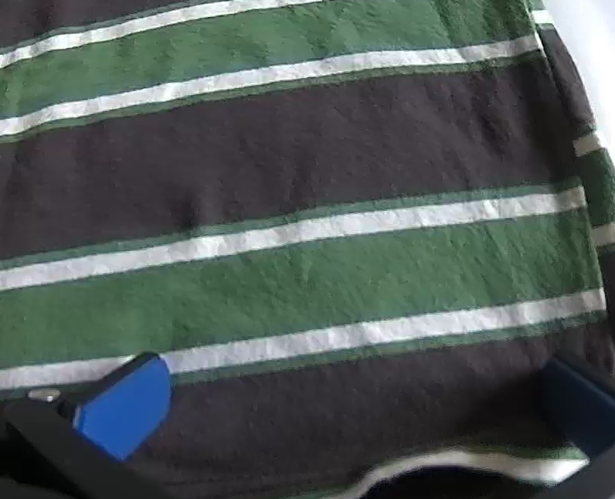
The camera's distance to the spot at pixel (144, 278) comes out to 0.16 m.
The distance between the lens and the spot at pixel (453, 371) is 0.15 m.
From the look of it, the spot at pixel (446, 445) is 0.15 m from the camera.
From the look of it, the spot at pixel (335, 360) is 0.15 m from the camera.
